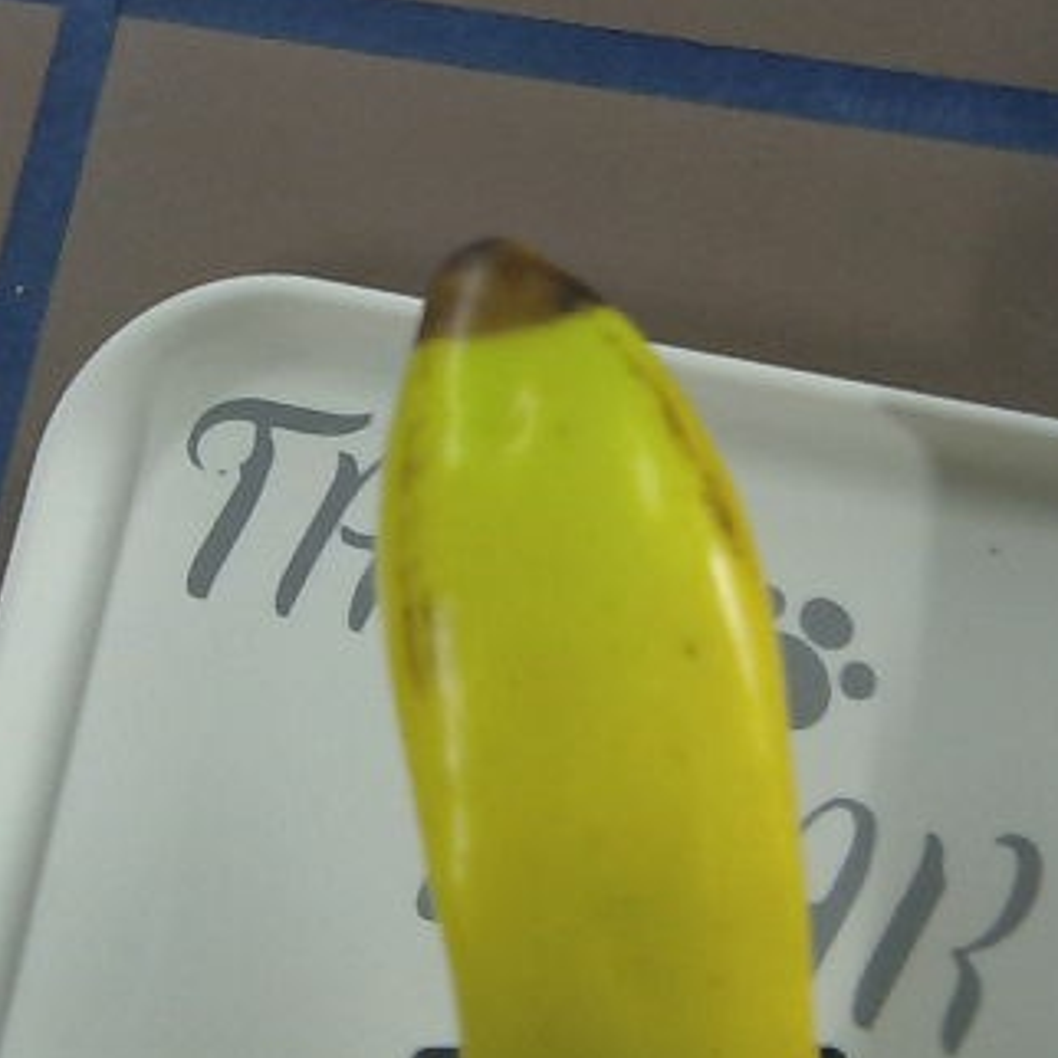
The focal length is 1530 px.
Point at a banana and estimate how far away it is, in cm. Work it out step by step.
Position in the image: (586, 675)
Edge pixels: (399, 705), (780, 651)
Size in the image = sqrt((780 - 399)^2 + (705 - 651)^2) = 385 px
Real size ≈ 3.6 cm
Depth = focal length * real size / size in the image = 1530 * 3.6 / 385 = 14.3 cm
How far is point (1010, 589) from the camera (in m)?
0.212
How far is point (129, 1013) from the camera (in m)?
0.217
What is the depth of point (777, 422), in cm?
21.8
